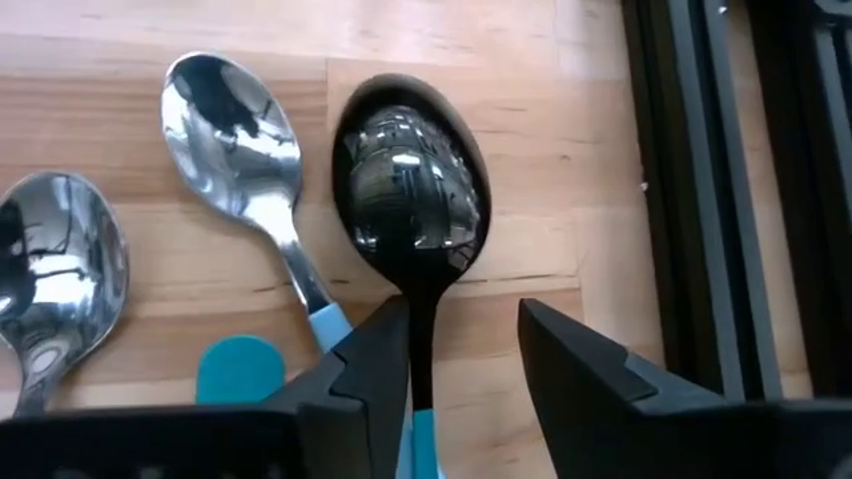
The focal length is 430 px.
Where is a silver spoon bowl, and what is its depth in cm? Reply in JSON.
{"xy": [63, 250], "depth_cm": 9.5}
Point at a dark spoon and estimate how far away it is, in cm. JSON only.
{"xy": [413, 194], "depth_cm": 10.0}
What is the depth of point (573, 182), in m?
0.132
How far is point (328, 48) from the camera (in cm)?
12.3
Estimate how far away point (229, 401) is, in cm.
10.2
